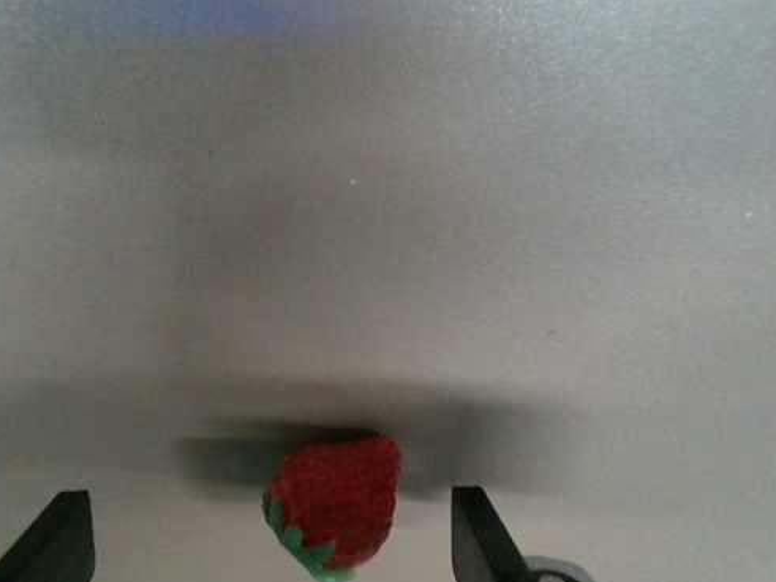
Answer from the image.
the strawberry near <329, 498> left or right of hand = right
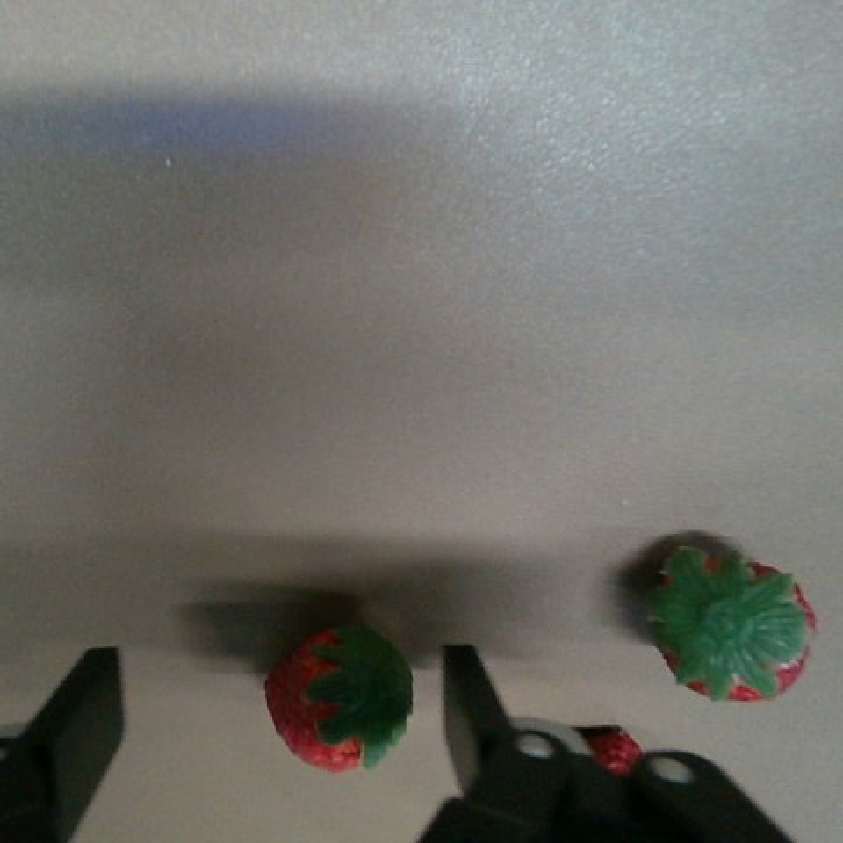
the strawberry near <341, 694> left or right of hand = right
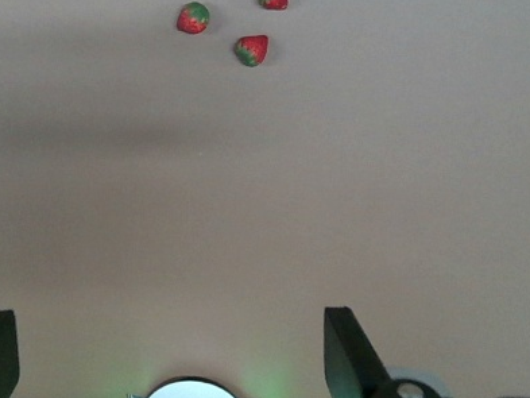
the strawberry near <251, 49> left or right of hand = right
